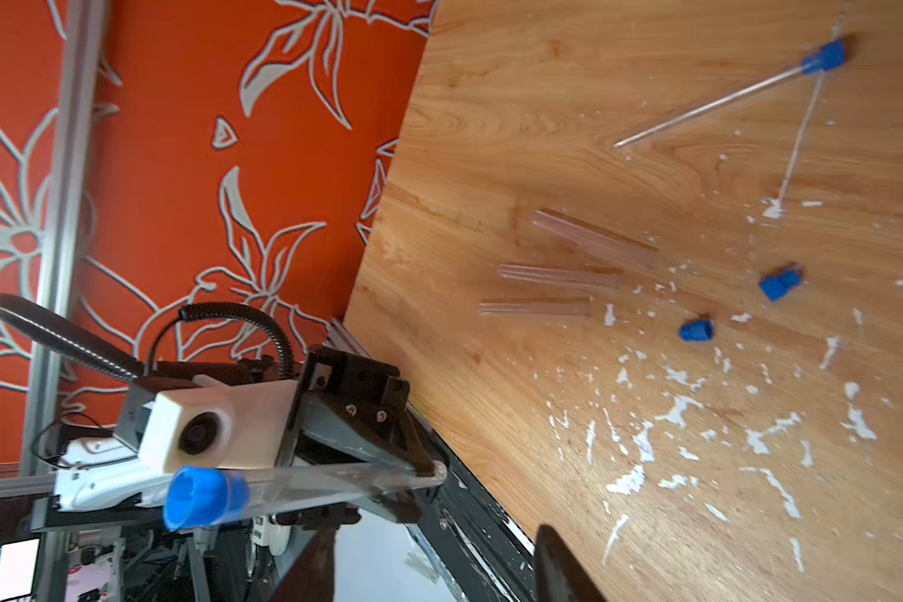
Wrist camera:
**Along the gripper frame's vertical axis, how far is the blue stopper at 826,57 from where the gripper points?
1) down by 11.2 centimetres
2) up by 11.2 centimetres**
2) up by 11.2 centimetres

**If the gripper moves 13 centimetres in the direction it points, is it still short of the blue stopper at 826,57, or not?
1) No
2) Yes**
2) Yes

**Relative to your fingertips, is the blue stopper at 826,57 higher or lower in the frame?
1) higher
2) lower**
1) higher

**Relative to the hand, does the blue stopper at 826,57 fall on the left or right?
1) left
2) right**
2) right

